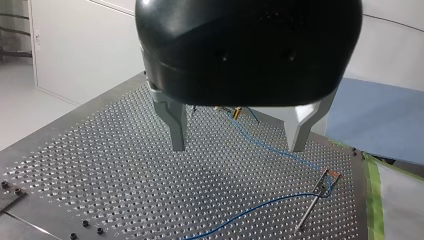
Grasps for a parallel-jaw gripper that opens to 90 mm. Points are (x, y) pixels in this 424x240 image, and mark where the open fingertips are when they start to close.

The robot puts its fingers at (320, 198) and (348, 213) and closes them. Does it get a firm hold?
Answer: No

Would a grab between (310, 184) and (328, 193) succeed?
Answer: Yes

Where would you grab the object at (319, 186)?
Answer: [[310, 183], [329, 194]]

